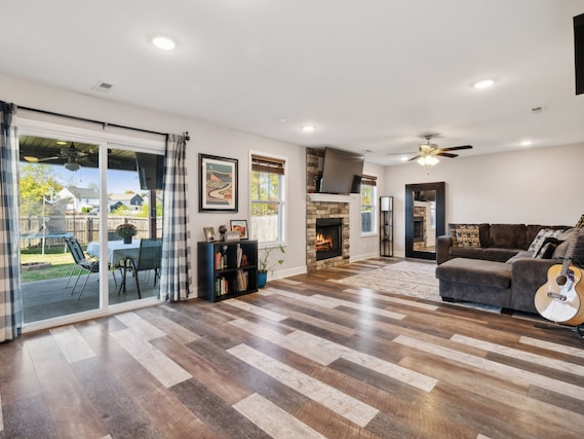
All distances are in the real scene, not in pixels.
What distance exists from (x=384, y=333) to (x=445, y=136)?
384 centimetres

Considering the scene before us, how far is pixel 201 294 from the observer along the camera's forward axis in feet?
14.5

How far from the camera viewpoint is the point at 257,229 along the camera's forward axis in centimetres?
541

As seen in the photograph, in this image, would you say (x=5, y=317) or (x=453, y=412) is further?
(x=5, y=317)

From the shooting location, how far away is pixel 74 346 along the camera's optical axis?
109 inches

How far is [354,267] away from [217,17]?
5573mm

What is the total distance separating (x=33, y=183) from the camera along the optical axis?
10.6ft

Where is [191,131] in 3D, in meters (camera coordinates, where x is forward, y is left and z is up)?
(4.38, 1.44, 1.26)

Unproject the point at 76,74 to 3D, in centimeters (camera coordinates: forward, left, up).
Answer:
(295, 208, 140)

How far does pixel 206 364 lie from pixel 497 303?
3420 millimetres

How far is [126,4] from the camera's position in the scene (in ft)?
6.47

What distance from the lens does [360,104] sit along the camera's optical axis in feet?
12.6

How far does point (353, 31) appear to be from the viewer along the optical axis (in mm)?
2294

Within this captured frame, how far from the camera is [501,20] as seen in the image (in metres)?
2.17

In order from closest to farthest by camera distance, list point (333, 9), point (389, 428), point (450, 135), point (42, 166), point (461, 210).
point (389, 428), point (333, 9), point (42, 166), point (450, 135), point (461, 210)

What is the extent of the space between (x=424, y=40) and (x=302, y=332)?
2772mm

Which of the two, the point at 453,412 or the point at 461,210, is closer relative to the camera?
the point at 453,412

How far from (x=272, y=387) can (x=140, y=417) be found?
0.84m

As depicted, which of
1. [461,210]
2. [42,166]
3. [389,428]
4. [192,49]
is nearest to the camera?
[389,428]

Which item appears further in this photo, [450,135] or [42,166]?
[450,135]

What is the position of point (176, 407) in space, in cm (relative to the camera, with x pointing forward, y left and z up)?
(193, 73, -118)

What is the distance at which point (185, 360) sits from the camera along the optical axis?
2.53 metres

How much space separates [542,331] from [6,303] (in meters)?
5.20
